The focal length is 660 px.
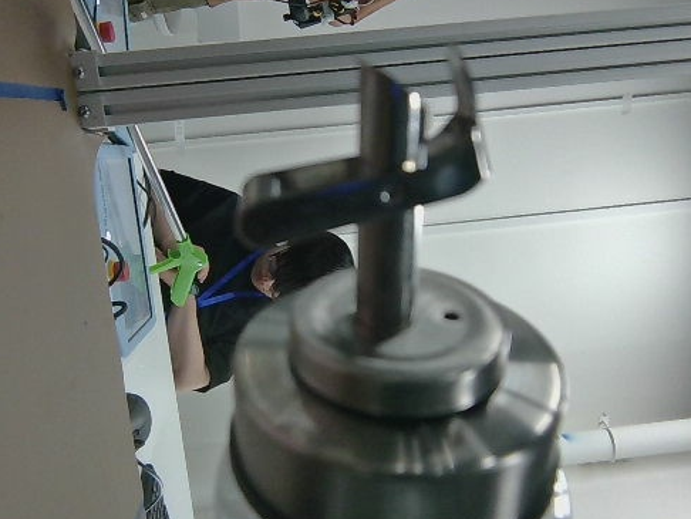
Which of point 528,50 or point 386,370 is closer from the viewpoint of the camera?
point 386,370

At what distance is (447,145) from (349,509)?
0.102 meters

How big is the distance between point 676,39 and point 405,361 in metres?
0.539

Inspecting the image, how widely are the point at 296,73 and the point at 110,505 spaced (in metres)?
0.400

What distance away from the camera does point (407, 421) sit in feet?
0.582

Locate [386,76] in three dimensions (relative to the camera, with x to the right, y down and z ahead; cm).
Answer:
(1.1, -5.0, 17.9)

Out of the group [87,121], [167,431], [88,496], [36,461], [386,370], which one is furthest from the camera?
[167,431]

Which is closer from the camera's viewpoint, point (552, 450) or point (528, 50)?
point (552, 450)

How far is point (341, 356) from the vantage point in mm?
183

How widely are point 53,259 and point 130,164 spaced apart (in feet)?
1.947

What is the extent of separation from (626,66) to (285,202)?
19.98 inches

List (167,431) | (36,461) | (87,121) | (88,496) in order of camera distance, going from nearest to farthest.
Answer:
(36,461), (88,496), (87,121), (167,431)

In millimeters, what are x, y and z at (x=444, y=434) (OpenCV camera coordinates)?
(26, 46, 175)

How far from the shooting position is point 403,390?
17.5 cm

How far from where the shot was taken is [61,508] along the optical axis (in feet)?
1.477

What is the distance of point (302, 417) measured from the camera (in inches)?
7.18

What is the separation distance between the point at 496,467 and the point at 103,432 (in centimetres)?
46.1

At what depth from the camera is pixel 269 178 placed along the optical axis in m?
0.196

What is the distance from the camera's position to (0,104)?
0.407 meters

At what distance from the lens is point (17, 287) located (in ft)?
1.342

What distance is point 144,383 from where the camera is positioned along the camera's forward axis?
3.593 feet

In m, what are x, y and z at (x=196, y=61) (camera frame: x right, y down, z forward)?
(-0.125, -0.166, 0.542)

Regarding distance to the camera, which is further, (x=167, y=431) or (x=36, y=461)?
(x=167, y=431)
